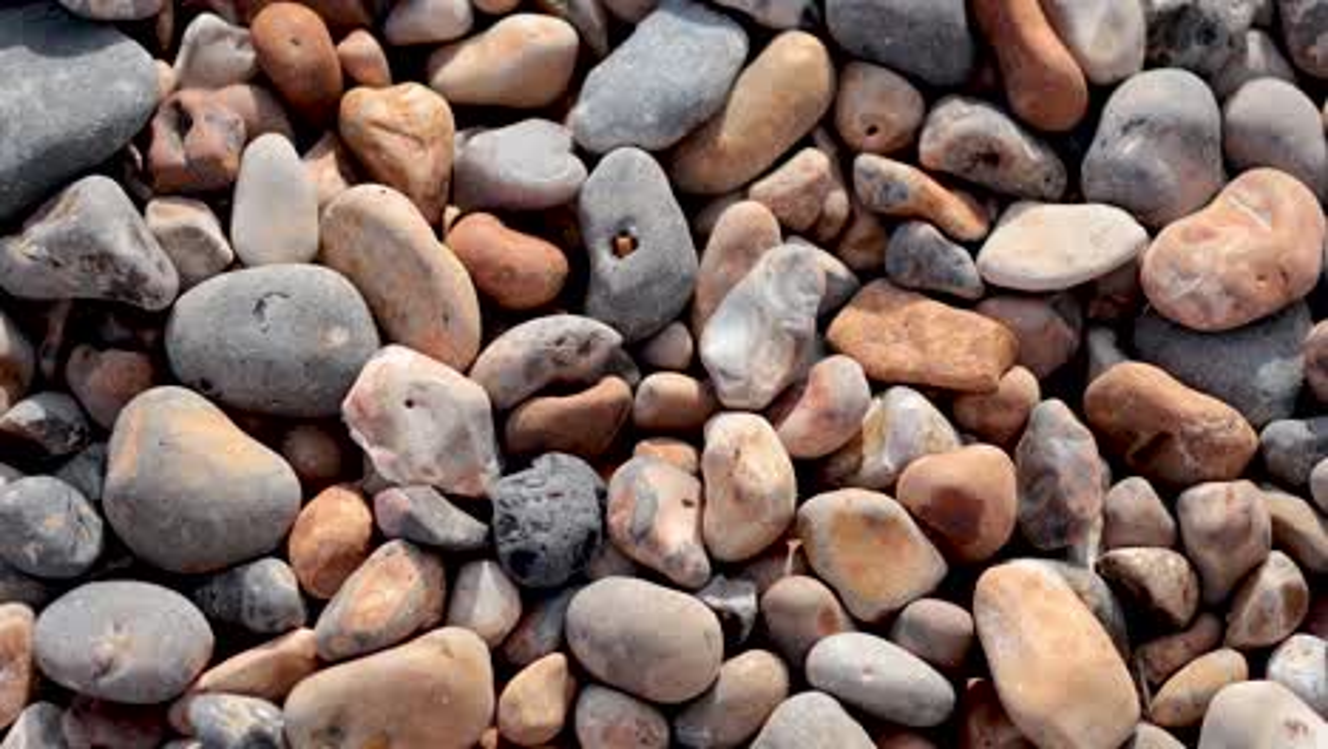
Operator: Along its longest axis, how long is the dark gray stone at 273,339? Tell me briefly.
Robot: My estimate is 55 millimetres.
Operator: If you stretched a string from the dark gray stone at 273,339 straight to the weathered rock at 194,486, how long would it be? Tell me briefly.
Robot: About 44 millimetres apart.
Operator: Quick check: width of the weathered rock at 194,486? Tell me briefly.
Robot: 41 millimetres wide.
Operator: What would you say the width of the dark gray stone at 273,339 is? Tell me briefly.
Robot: Around 38 millimetres across.
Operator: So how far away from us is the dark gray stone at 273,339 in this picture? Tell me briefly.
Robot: 626 millimetres from the camera.
